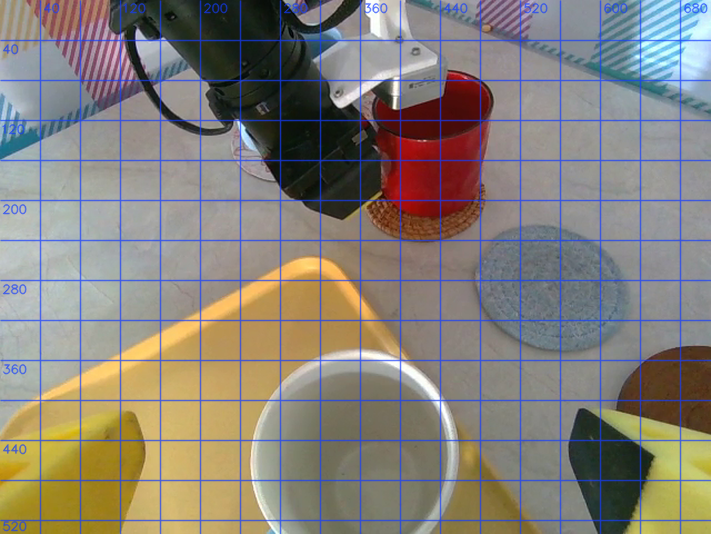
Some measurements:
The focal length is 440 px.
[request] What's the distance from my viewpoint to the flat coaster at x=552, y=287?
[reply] 0.314 m.
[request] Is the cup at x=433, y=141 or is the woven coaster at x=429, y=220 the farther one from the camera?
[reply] The woven coaster.
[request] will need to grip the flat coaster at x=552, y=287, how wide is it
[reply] 0.105 m.
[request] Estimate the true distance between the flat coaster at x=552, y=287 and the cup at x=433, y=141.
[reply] 0.135 m.
